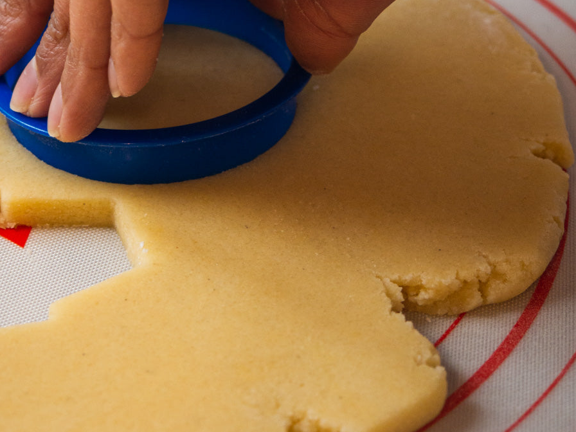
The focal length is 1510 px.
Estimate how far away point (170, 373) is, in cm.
34.4
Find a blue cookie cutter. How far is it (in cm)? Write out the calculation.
Pixel: (183, 139)
Edges: (45, 161), (291, 56)
Span in pixels = √((291 − 45)² + (161 − 56)²) = 267 px
True span ≈ 7.0 cm
Distance from the camera = focal length × true span / span in pixels = 1510 × 7.0 / 267 = 39.6 cm
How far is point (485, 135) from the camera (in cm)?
41.0
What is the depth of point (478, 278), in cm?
37.0
